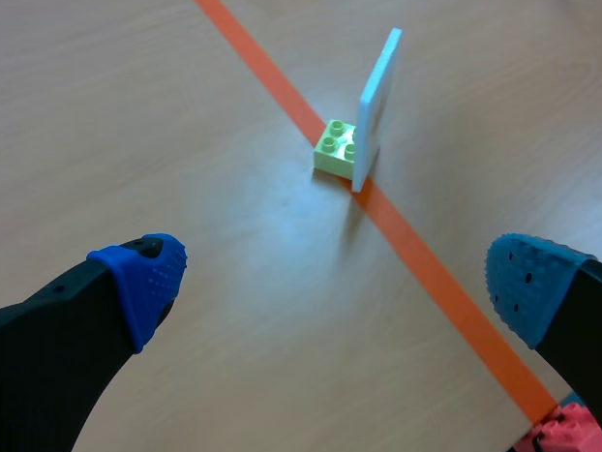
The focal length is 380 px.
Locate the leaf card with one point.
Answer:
(377, 107)

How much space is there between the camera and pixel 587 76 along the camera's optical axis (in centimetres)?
30.3

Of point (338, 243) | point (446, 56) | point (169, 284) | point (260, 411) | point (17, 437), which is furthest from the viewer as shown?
point (446, 56)

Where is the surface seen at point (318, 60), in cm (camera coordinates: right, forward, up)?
(1.4, 30.1, 13.1)

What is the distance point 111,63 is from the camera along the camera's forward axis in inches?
11.57

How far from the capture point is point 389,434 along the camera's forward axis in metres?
0.19

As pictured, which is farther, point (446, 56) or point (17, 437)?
point (446, 56)

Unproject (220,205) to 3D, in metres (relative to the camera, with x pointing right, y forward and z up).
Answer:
(-0.052, 0.247, 0.013)

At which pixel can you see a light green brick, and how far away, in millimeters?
[337, 150], 247 millimeters

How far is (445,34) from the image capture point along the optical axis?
0.32 metres

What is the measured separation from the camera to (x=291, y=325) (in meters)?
0.22

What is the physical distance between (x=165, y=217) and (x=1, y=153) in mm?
126

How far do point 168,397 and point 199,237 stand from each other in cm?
9.2

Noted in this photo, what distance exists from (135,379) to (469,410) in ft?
0.59

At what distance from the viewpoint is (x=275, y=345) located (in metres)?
0.21

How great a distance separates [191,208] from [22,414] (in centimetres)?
18.9

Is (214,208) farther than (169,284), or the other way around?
(214,208)

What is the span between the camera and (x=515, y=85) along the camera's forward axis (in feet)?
0.97

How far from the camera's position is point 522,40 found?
318 millimetres
